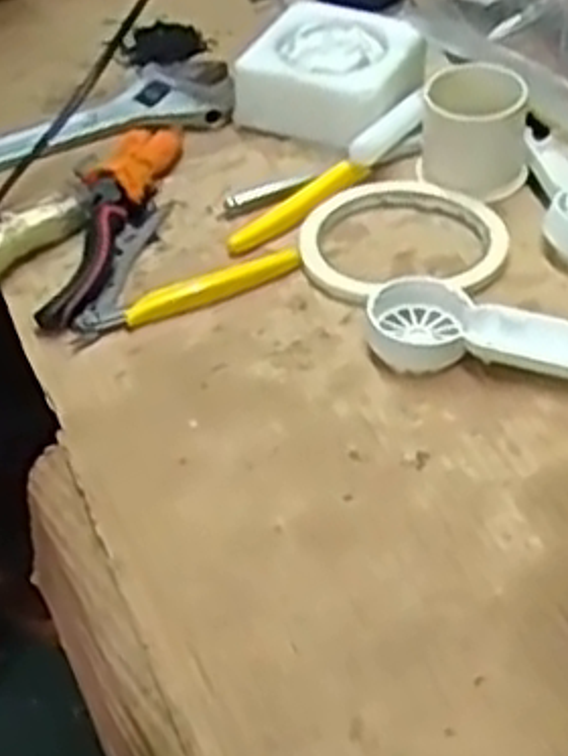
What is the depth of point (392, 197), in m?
0.61
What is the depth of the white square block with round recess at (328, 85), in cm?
67.7
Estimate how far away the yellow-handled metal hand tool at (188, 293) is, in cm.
60.0
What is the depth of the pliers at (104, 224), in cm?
63.1
